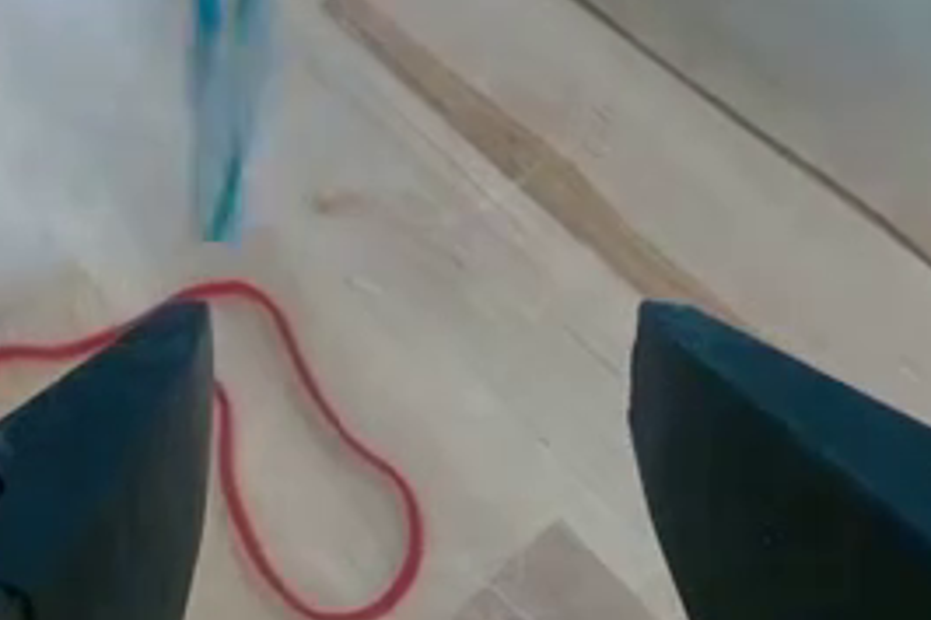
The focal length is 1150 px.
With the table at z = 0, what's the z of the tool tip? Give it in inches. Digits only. 5.0
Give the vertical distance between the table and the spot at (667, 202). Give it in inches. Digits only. 0.0
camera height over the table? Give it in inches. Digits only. 9.0
